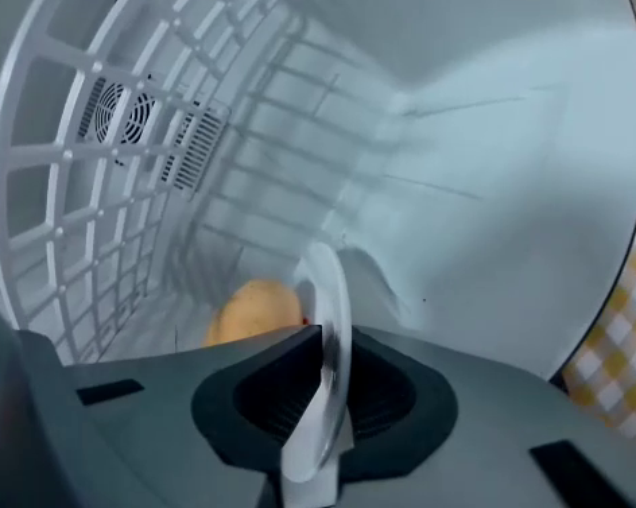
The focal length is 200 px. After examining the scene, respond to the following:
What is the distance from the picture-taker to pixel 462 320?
0.07 metres

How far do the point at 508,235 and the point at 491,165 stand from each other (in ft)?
0.13

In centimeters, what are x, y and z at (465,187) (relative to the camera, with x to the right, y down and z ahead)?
(7.8, -3.3, 9.0)

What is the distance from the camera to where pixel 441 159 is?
11.0 cm

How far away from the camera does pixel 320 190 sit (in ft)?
0.67

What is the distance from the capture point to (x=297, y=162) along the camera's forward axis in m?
0.19

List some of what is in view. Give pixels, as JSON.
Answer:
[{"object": "food", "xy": [252, 309]}]

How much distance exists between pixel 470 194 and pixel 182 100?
0.18 m

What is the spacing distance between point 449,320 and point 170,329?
0.24 m

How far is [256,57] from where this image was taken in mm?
137

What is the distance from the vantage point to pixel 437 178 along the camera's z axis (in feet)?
0.36

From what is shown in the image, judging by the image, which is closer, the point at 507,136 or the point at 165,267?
the point at 507,136

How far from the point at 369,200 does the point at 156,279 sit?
261mm

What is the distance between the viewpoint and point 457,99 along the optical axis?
0.344ft

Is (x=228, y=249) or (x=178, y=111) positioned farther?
(x=228, y=249)

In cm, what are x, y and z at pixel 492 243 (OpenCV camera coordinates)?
(7.4, -0.3, 7.1)

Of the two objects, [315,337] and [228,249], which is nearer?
[315,337]

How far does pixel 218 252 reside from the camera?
21.6 centimetres
